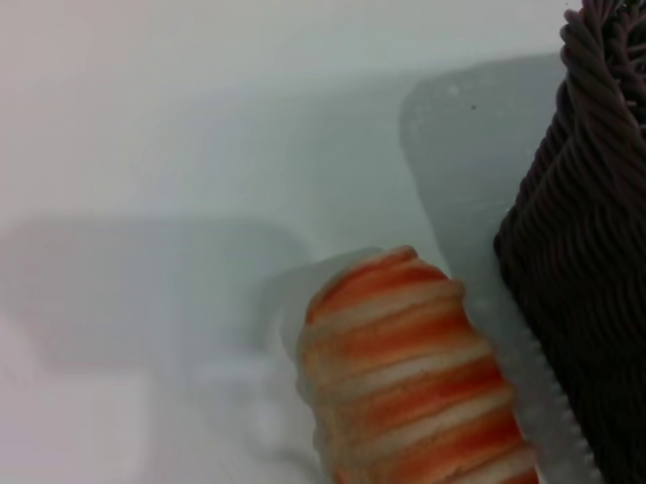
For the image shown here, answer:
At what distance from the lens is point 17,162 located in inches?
9.21

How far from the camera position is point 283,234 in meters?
0.249

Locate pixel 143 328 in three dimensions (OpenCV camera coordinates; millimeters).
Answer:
(-62, 30, 222)

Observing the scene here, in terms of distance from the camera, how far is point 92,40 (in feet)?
0.862

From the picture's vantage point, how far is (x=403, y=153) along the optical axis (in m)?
0.277

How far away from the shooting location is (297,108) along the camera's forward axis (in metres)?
0.277

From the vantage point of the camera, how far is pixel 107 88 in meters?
0.256

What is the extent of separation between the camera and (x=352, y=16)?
306 mm

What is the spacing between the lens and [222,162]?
0.841 ft

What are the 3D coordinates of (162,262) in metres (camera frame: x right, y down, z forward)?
(-0.058, 0.007, 0.233)

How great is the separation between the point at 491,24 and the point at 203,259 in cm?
19.0

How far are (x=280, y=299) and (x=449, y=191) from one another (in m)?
0.092

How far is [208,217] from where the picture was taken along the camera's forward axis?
0.245 metres

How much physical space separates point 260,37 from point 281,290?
0.411 feet

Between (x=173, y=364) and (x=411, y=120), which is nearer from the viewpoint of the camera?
(x=173, y=364)

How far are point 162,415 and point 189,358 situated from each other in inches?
0.85

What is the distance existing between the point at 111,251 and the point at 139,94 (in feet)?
0.236

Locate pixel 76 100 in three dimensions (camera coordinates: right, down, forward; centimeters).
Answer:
(-9.7, -5.8, 25.0)

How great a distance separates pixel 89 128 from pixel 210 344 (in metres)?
0.100
